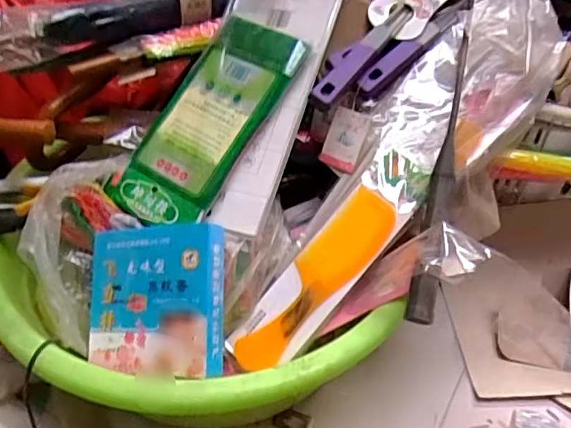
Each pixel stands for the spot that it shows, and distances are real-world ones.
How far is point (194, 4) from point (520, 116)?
1.184ft

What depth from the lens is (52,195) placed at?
494 mm

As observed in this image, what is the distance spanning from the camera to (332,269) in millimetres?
520

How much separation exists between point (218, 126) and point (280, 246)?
136 millimetres

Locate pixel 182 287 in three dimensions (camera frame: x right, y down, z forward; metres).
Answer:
(-0.092, 0.066, 0.468)

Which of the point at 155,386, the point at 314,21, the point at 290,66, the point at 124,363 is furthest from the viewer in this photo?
the point at 314,21

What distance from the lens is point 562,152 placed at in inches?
25.70

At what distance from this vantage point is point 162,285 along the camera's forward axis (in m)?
0.478

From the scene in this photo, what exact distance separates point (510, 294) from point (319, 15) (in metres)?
0.453

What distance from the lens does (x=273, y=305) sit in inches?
20.22

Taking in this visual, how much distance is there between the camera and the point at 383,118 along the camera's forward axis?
547mm

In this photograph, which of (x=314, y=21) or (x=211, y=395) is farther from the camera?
(x=314, y=21)

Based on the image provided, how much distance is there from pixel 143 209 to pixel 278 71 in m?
0.194

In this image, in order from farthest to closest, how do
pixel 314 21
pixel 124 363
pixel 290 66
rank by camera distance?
pixel 314 21
pixel 290 66
pixel 124 363

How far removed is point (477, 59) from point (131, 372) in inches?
18.39

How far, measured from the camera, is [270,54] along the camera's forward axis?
21.45 inches

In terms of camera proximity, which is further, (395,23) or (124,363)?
(395,23)

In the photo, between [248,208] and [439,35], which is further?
[439,35]

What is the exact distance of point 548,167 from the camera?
0.631 m

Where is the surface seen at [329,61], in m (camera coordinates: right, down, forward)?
(0.046, -0.157, 0.548)

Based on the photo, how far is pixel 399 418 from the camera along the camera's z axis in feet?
2.079

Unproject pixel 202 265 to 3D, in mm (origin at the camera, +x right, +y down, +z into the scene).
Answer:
(-74, 46, 470)

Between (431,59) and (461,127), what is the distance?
86mm
